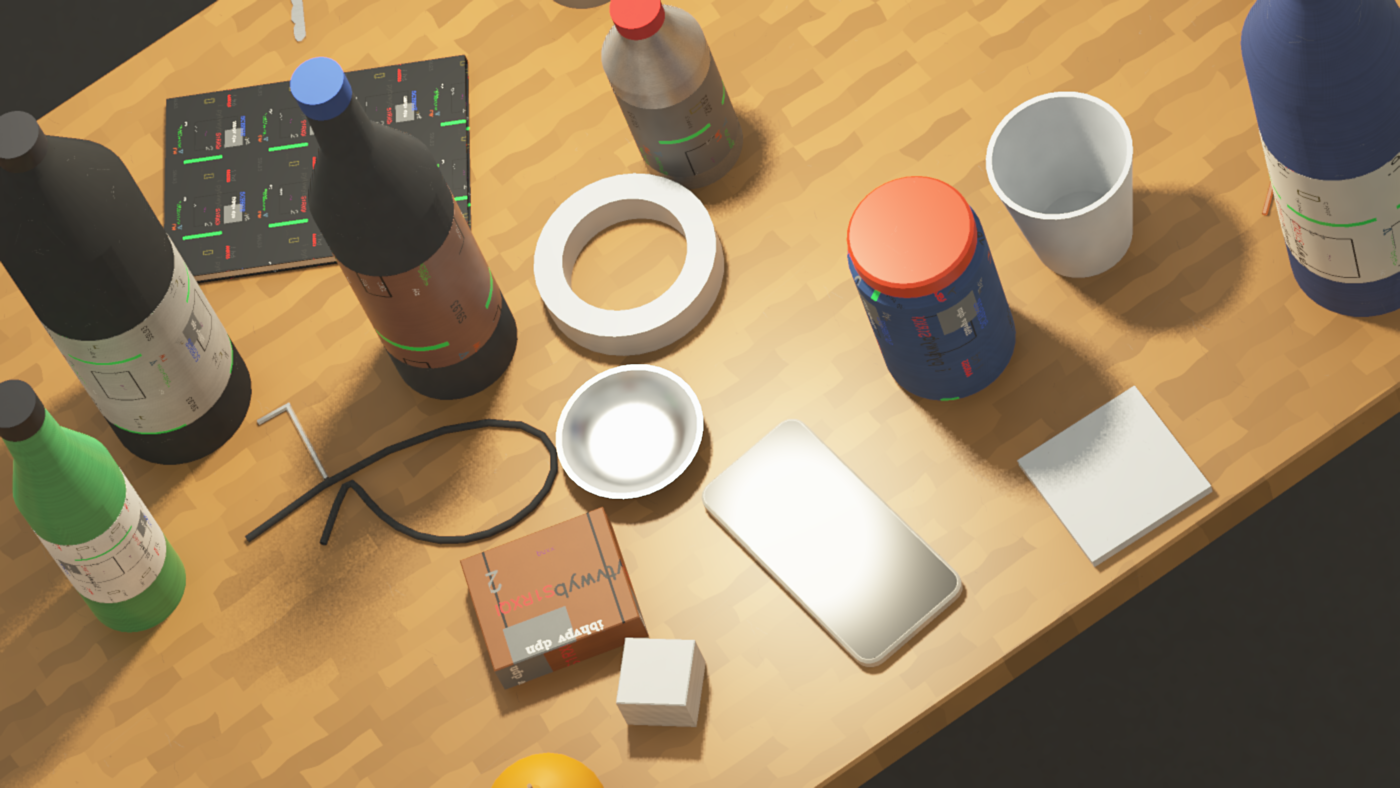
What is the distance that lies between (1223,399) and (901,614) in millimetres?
223

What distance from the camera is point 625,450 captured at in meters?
3.03

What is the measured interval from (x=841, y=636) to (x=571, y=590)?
15.8 cm

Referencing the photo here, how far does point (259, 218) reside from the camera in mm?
3149

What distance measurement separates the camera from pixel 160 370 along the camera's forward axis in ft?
9.84

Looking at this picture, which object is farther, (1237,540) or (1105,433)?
(1237,540)

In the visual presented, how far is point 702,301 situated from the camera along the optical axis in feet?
10.01

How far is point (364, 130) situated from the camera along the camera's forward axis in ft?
9.40

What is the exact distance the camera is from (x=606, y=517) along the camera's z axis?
2.98 metres

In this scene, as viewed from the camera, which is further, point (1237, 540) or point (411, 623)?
point (1237, 540)

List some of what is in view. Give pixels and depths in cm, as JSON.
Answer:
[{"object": "box", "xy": [553, 598], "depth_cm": 296.4}, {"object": "hex key", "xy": [301, 434], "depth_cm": 307.9}]

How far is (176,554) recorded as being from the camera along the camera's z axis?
9.991 ft

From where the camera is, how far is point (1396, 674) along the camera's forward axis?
3621mm

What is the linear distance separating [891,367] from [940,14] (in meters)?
0.25

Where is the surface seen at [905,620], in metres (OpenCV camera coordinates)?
(0.116, 0.127, 2.931)

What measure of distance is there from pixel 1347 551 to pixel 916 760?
1.108 feet

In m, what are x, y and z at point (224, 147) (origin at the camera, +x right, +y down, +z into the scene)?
(-0.290, -0.150, 3.179)
